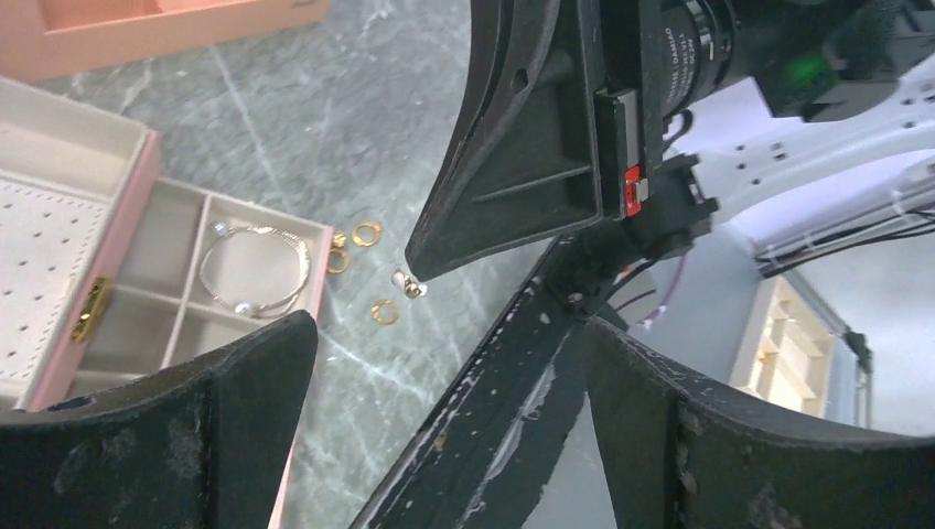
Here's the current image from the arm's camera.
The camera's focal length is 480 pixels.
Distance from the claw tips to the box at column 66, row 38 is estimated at 0.372 meters.
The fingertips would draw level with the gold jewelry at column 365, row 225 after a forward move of 0.217 meters.
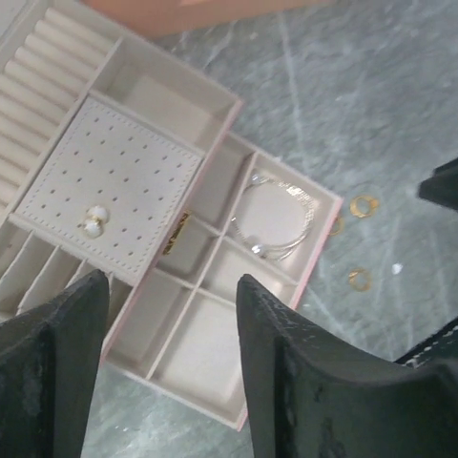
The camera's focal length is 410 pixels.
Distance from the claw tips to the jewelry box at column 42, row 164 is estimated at 0.179 meters.
